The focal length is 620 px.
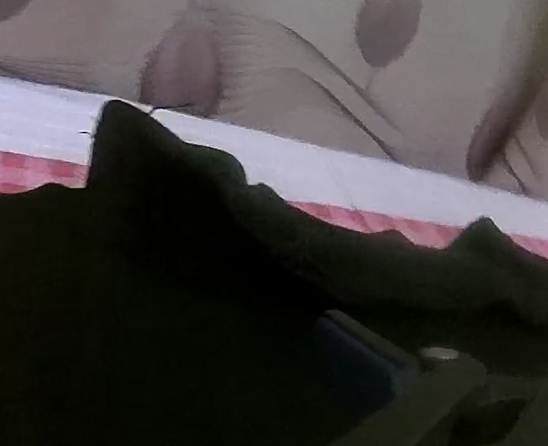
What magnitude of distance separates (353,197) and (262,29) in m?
0.123

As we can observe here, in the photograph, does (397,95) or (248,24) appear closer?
(248,24)

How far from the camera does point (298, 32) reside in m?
0.402

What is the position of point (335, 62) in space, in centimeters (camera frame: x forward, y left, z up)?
(42.6, -4.6, 11.0)

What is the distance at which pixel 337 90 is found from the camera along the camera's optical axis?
1.447 feet

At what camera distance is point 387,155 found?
490 millimetres

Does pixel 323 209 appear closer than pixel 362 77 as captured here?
Yes

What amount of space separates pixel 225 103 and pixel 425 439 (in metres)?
0.355

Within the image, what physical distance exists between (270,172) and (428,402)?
294mm

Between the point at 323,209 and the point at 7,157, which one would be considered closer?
the point at 7,157

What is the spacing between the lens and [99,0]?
33.3cm

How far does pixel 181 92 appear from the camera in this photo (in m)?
0.397

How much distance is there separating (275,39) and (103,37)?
0.115 meters

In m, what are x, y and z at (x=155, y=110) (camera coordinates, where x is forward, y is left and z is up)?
(0.386, 0.075, 0.072)

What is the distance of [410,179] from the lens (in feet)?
1.517

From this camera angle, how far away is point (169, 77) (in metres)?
0.387

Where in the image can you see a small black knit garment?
[125, 319]

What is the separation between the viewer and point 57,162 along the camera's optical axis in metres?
0.291
